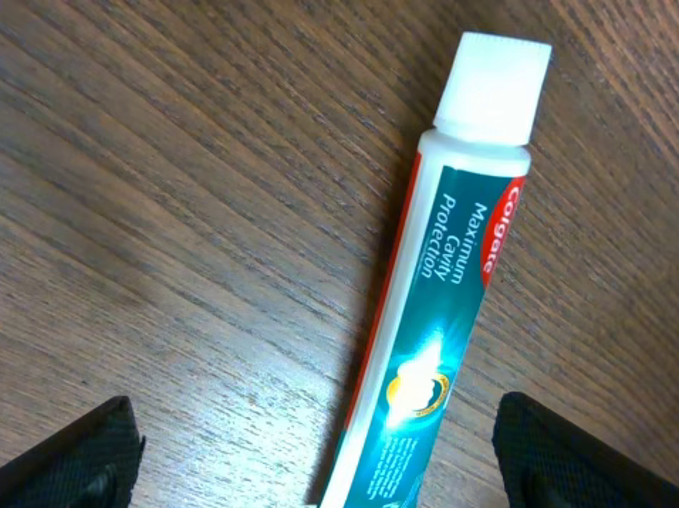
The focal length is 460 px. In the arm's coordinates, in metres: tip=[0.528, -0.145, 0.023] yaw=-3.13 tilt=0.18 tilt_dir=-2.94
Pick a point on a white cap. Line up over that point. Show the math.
White cap: at (489, 98)
Where the gripper would land: (300, 342)
Error right in the picture ≈ 0.035 m
Error up in the picture ≈ 0.062 m
Picture right, in the arm's axes = (cos(yaw), sin(yaw)) = (cos(-3.13), sin(-3.13)) = (-1.000, -0.012)
Picture up, in the arm's axes = (-sin(yaw), cos(yaw)) = (0.012, -1.000)
Move = error right * picture right + error up * picture up = 0.035 * (-1.000, -0.012) + 0.062 * (0.012, -1.000) = (-0.034, -0.062) m
Goal = tip + move = (0.528, -0.145) + (-0.034, -0.062) = (0.494, -0.207) m
Distance to move = sqrt((-0.034)^2 + (-0.062)^2) = 0.071 m
Lined up already (within 0.02 m)? 0.071 >= 0.02, so no
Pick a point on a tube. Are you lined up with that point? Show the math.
Tube: at (470, 168)
Where the gripper would land: (300, 342)
Error right in the picture ≈ 0.031 m
Error up in the picture ≈ 0.050 m
Picture right, in the arm's axes = (cos(yaw), sin(yaw)) = (cos(-3.13), sin(-3.13)) = (-1.000, -0.012)
Picture up, in the arm's axes = (-sin(yaw), cos(yaw)) = (0.012, -1.000)
Move = error right * picture right + error up * picture up = 0.031 * (-1.000, -0.012) + 0.050 * (0.012, -1.000) = (-0.030, -0.050) m
Goal = tip + move = (0.528, -0.145) + (-0.030, -0.050) = (0.498, -0.195) m
Distance to move = sqrt((-0.030)^2 + (-0.050)^2) = 0.058 m
Lined up (within 0.02 m)? 0.058 >= 0.02, so no
